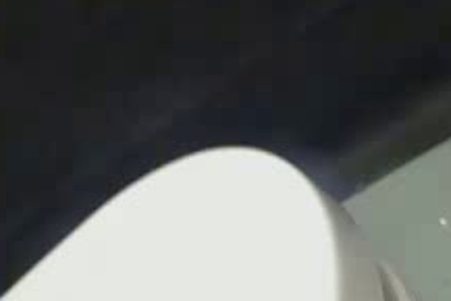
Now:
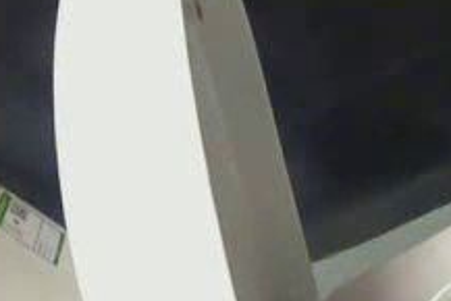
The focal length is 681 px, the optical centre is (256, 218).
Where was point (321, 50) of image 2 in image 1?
[49, 121]
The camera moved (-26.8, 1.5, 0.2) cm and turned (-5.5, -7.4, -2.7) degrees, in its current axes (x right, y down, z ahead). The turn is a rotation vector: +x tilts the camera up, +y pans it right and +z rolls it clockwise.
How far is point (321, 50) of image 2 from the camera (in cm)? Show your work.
Match in image 1: (49, 121)
Lens distortion: too large to triangulate
Estimated depth ≈ 99.0 cm
